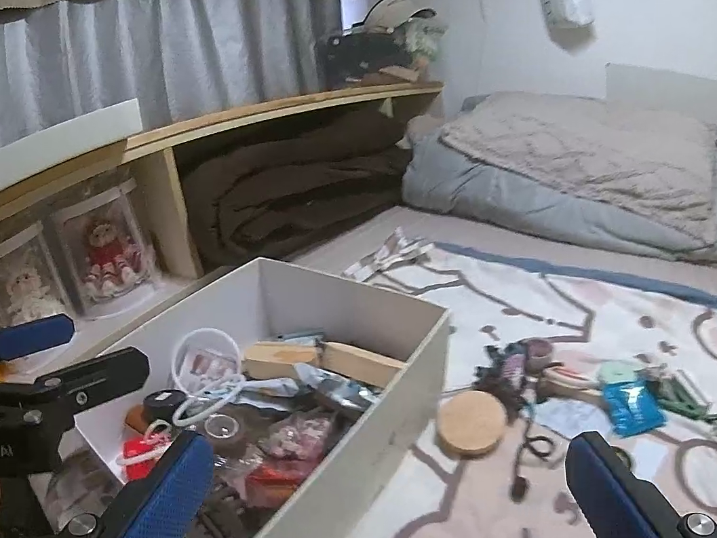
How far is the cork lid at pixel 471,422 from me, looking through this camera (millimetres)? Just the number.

396

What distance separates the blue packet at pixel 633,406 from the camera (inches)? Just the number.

15

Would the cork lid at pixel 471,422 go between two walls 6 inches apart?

yes

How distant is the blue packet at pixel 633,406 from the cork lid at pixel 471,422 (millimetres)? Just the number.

177

